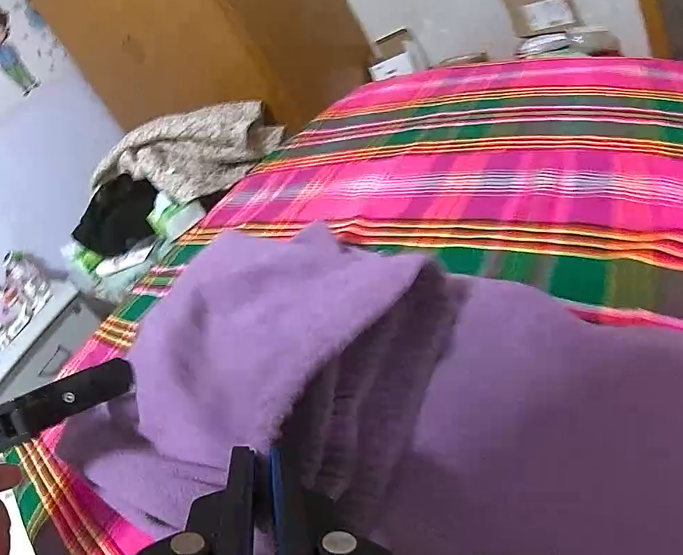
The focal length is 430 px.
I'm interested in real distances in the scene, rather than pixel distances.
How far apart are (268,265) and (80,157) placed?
5.022 feet

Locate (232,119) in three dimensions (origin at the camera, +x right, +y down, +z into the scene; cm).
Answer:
(-23.3, -36.9, 91.4)

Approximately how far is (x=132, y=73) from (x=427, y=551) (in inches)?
59.75

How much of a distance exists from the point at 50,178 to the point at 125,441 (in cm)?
152.0

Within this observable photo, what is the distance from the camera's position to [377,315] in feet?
0.542

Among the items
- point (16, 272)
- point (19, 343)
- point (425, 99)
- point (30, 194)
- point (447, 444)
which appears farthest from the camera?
point (30, 194)

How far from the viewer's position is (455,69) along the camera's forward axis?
57.1 cm

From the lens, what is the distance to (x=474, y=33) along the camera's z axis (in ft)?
3.843

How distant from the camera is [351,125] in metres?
0.528

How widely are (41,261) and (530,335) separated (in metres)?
1.584

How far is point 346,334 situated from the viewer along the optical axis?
0.514ft

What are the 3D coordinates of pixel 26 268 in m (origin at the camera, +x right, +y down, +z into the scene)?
(-0.975, -0.067, 1.088)

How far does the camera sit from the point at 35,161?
1.224 m

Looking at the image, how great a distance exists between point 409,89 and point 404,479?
1.773 ft

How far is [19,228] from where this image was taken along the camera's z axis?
1.192 metres

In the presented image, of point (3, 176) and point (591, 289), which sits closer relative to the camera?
point (591, 289)

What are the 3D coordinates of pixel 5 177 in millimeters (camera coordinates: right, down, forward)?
(-1139, -410, 1141)

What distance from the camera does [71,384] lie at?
164 mm

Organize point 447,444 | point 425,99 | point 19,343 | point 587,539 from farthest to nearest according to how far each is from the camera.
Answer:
point 19,343, point 425,99, point 447,444, point 587,539

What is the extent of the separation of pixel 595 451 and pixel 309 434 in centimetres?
10.5

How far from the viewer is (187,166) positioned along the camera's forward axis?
915 mm

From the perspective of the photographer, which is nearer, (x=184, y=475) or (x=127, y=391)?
(x=184, y=475)

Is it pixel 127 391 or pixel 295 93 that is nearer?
pixel 127 391
